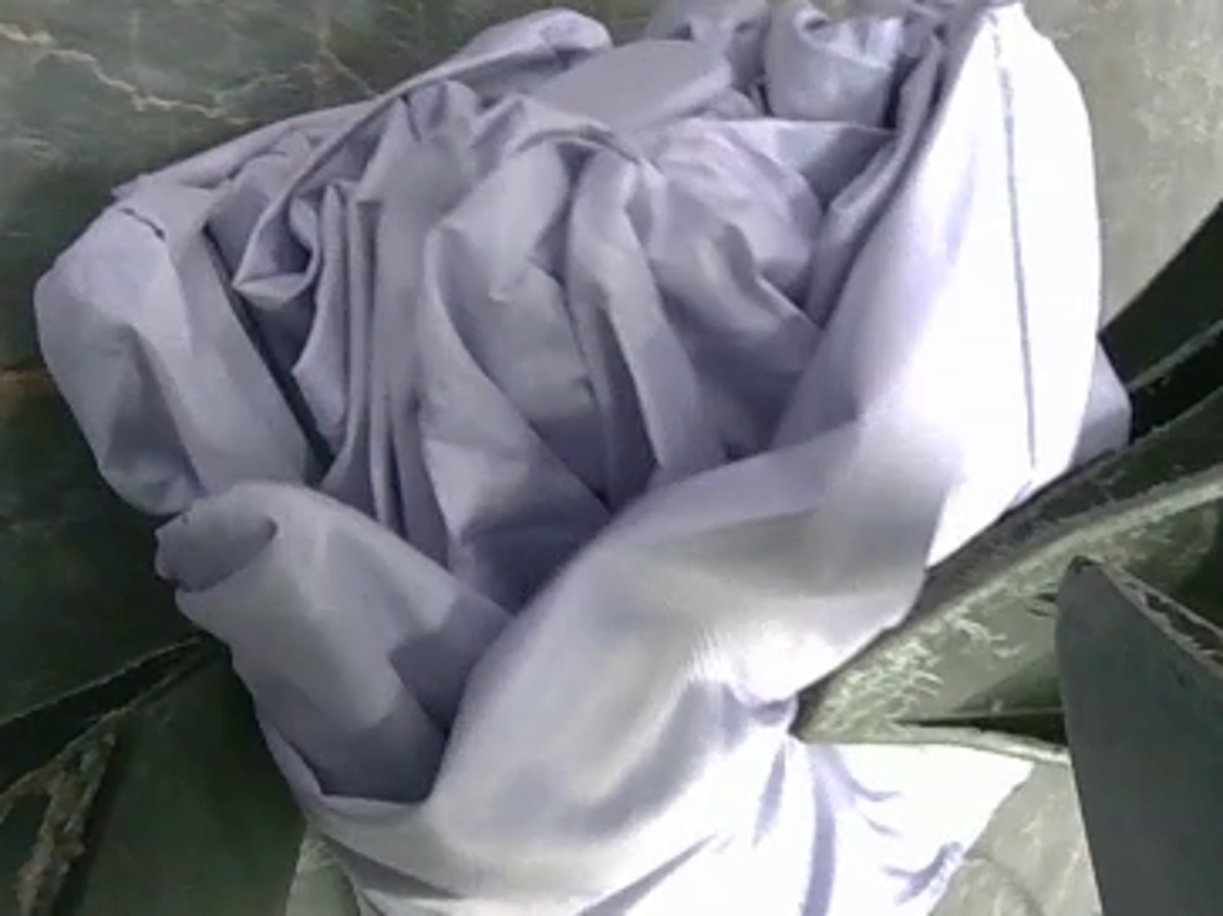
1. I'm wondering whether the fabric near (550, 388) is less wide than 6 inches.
Yes.
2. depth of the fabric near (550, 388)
Around 0.121 metres.
